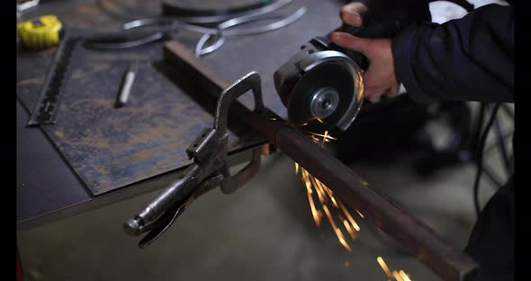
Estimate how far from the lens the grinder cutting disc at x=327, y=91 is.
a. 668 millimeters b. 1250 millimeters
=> b
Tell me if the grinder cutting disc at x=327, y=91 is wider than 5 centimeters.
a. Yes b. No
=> a
